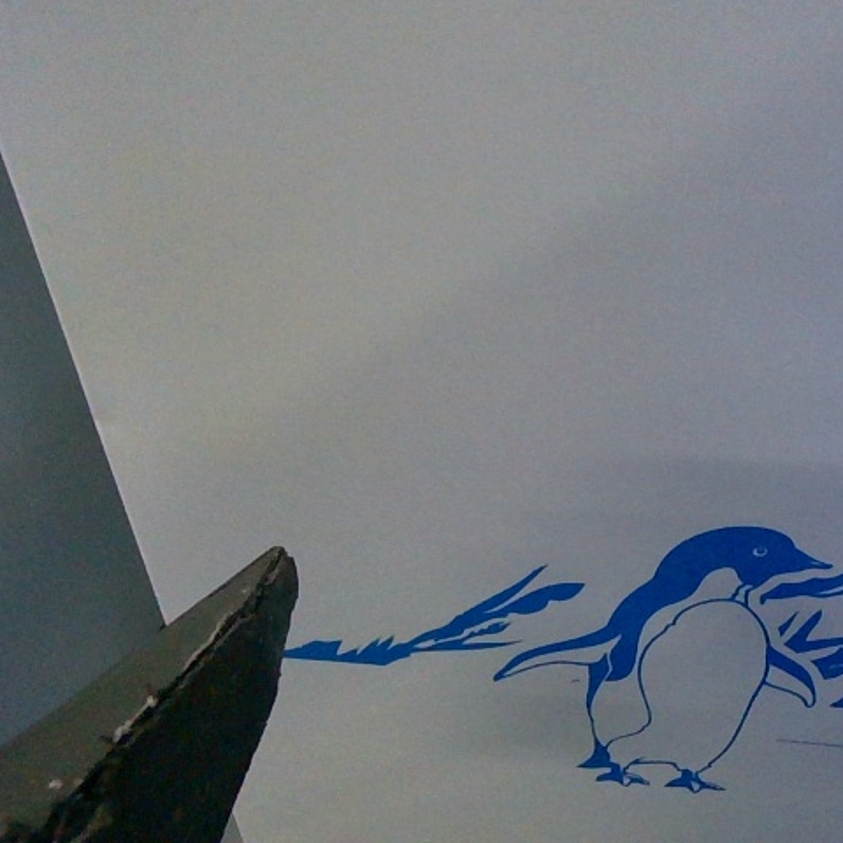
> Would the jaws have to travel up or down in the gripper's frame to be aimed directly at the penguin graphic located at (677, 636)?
Go down.
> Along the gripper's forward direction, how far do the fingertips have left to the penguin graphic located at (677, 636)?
Something like 0.096 m.
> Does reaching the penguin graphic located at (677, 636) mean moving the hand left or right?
Right!
